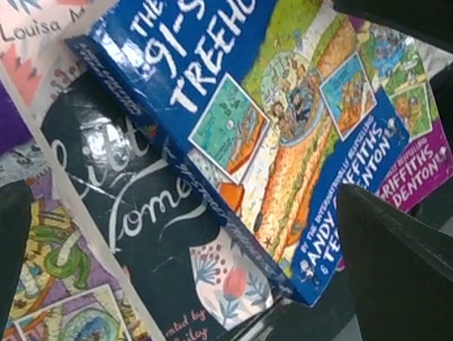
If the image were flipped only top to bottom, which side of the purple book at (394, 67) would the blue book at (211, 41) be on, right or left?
left

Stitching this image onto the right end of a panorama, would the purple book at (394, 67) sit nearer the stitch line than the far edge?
no

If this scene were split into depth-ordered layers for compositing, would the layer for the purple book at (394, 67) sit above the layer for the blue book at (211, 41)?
no

